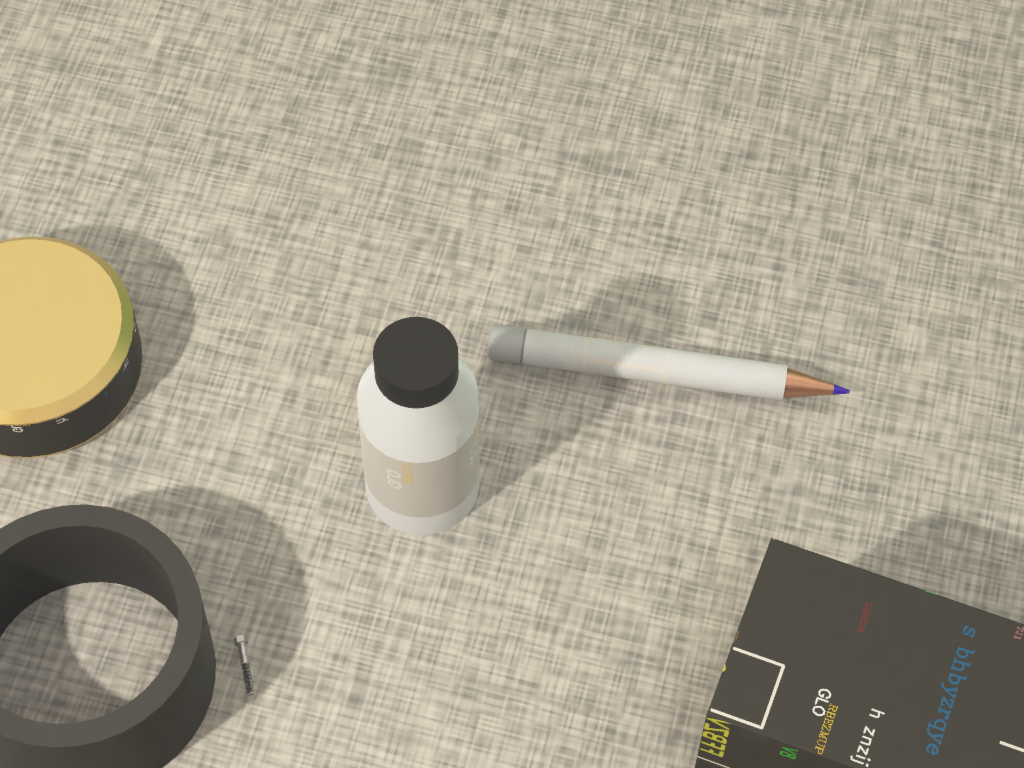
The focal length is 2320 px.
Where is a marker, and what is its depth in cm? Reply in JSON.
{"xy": [653, 364], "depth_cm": 91.1}
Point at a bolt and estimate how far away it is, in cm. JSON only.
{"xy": [244, 662], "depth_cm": 85.7}
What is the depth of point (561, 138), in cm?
98.2
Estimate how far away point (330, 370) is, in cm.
92.4
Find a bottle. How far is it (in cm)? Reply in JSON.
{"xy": [419, 428], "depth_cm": 82.3}
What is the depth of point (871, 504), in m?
0.90
